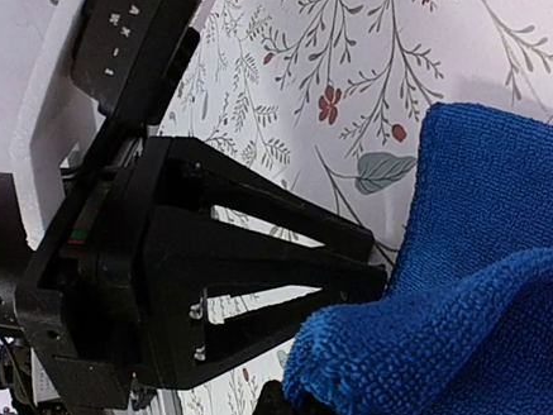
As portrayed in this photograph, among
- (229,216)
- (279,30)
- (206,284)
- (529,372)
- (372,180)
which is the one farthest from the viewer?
(229,216)

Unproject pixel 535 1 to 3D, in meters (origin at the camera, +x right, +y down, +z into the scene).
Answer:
(0.081, -0.063, 0.106)

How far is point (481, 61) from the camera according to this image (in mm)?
125

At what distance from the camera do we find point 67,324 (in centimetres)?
9.0

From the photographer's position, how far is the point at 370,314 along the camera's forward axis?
0.09 m

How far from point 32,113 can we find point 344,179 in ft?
0.41

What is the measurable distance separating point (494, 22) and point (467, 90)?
2.5 centimetres

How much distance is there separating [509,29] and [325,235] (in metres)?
0.09

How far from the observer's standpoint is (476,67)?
0.415ft

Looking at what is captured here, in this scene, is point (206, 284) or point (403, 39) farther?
point (403, 39)

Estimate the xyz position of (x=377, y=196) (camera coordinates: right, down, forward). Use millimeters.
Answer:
(39, -4, 162)

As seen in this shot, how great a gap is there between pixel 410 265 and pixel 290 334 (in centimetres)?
4.6

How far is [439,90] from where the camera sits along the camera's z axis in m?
0.14

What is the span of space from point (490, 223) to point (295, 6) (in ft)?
0.59

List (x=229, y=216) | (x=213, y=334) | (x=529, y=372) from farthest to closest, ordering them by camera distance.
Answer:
1. (x=229, y=216)
2. (x=213, y=334)
3. (x=529, y=372)

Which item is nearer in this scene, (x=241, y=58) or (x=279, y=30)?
(x=279, y=30)

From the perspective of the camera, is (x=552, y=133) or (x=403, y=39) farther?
(x=403, y=39)

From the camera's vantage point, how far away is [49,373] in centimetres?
10.0

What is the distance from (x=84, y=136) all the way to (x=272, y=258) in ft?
0.23

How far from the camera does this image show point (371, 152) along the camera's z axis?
0.550 ft

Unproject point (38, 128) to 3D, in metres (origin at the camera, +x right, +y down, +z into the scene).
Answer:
(-0.057, -0.018, 0.092)

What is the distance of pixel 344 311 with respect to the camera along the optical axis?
8.8cm

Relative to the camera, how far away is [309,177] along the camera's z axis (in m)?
0.20
